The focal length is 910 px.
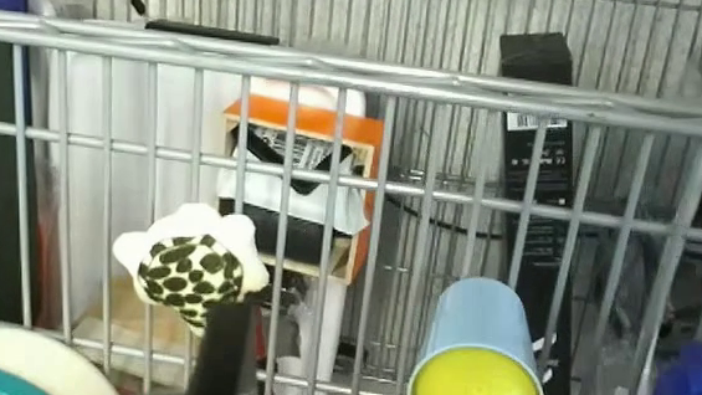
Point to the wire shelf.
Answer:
[416, 81]

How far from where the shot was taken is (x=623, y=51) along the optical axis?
0.96m

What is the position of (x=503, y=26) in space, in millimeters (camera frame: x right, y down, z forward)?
(165, -184, 994)

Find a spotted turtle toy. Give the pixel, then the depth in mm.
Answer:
(193, 268), 362 mm

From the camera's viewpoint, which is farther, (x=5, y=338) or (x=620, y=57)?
(x=620, y=57)

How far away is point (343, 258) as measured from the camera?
79.8cm

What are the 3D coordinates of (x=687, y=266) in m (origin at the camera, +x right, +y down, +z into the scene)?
(0.311, 0.064, 0.844)

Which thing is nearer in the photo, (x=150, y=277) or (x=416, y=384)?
(x=416, y=384)

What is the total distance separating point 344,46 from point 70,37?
0.66 meters

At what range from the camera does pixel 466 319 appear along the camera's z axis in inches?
13.35

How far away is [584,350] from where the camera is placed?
36.14 inches

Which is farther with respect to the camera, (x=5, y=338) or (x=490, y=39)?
(x=490, y=39)

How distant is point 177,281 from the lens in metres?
0.37

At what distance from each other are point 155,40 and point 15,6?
44.4 centimetres

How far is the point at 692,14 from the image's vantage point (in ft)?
3.10

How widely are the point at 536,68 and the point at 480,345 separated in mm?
558

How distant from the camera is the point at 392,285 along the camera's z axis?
1.12 meters

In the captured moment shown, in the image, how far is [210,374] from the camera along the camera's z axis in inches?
5.09

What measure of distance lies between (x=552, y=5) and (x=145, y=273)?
692 mm
